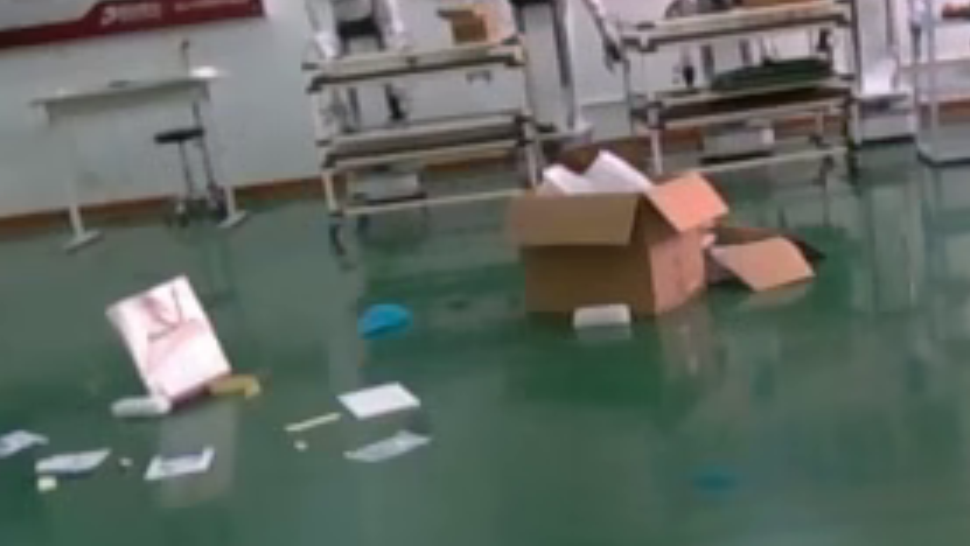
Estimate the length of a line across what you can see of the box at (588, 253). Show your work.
Real span ≈ 58.8 cm
Endpoints: (523, 261), (704, 241)
Span in pixels = √((704 − 523)² + (261 − 241)²) = 182 px
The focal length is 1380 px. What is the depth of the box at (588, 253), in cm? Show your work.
Depth = focal length × real span ÷ span in pixels = 1380 × 58.8 ÷ 182 = 445.8 cm
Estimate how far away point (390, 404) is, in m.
4.085
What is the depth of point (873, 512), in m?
3.043
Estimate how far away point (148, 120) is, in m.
7.250
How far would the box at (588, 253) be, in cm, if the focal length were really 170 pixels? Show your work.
Depth = focal length × real span ÷ span in pixels = 170 × 58.8 ÷ 182 = 54.9 cm
